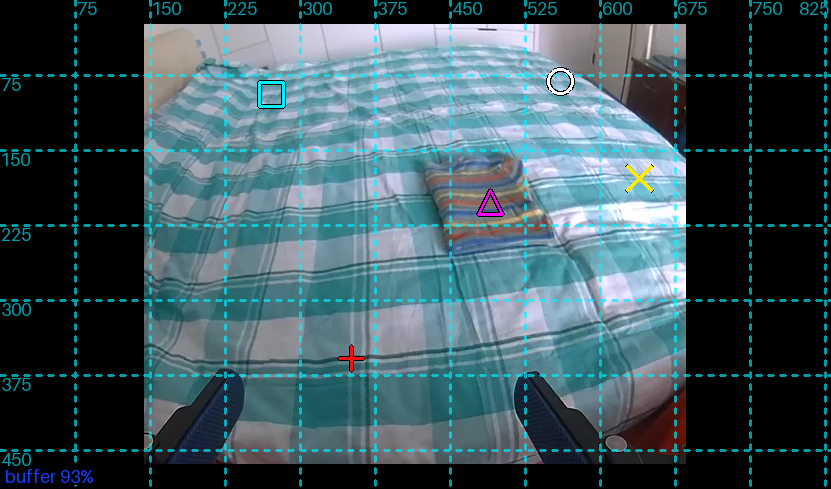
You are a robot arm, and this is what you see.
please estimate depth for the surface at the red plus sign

40.9 centimeters

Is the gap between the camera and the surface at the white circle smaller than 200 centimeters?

yep

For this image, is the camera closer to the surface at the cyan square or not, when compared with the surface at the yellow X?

nope

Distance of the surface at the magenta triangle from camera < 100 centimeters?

yep

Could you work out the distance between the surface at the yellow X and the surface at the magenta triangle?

43.2 centimeters

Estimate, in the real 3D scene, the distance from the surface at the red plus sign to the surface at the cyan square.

125.6 centimeters

